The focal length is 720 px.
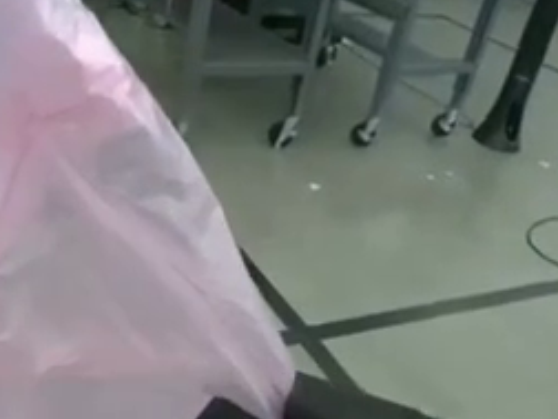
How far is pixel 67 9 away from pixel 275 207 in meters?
2.83

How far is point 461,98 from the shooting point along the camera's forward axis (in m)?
3.89

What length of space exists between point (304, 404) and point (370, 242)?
2.79 meters

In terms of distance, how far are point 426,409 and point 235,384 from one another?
2.09 metres

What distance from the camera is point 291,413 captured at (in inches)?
3.53

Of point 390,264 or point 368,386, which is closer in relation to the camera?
point 368,386

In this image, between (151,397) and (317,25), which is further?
(317,25)

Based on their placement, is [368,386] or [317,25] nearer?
[368,386]

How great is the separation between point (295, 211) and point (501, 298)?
2.762ft

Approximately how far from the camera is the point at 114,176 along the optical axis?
4.14 inches

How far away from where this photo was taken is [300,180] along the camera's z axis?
3192 mm

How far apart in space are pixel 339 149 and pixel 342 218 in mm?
690

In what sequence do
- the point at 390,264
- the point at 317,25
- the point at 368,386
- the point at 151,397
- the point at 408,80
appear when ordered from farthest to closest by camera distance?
the point at 408,80
the point at 317,25
the point at 390,264
the point at 368,386
the point at 151,397

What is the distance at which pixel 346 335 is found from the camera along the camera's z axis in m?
2.29

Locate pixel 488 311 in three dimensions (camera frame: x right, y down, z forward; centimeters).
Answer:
(72.2, 36.4, 258.9)

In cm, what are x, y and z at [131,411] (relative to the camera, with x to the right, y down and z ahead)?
(-2.2, 2.9, 10.1)

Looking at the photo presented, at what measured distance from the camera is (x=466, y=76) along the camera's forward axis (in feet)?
12.71

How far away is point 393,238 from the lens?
2921 millimetres

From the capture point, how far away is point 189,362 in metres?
0.10

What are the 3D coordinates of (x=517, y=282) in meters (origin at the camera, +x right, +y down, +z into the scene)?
(0.883, 0.283, 2.801)

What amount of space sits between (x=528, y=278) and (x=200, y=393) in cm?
292.2

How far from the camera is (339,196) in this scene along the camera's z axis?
314.1 cm

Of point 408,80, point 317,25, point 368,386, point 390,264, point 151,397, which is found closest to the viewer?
point 151,397
